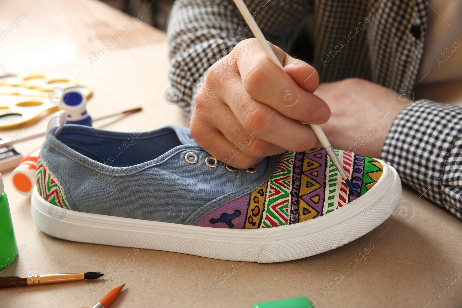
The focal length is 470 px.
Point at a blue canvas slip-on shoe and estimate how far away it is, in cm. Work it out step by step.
Location: (203, 194)
Endpoints: (37, 183), (394, 208)
Size in pixels = sqrt((394 - 37)^2 + (208 - 183)^2) = 358 px
Actual size: about 25.0 cm
Distance from the camera = focal length * actual size / size in pixels = 470 * 25.0 / 358 = 32.8 cm
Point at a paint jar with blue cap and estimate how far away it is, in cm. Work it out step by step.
Location: (75, 106)
Endpoints: (67, 88), (83, 124)
Size in pixels = sqrt((83 - 67)^2 + (124 - 88)^2) = 39 px
Actual size: about 3.8 cm
Distance from the camera = focal length * actual size / size in pixels = 470 * 3.8 / 39 = 45.8 cm
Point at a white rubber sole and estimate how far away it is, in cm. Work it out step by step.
Location: (228, 238)
Endpoints: (45, 233), (391, 213)
Size in pixels = sqrt((391 - 45)^2 + (233 - 213)^2) = 347 px
Actual size: about 23.9 cm
Distance from the camera = focal length * actual size / size in pixels = 470 * 23.9 / 347 = 32.4 cm
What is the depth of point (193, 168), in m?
0.33
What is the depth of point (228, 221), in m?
0.32
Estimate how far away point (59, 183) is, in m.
0.33
